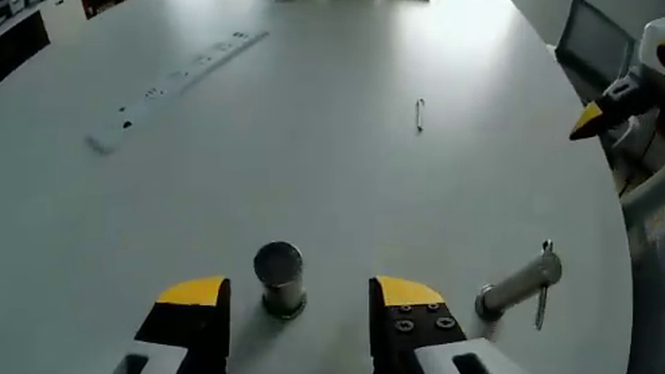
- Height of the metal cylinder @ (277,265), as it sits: 66 millimeters
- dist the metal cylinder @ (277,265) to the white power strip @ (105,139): 245 millimeters
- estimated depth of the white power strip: 248 millimeters
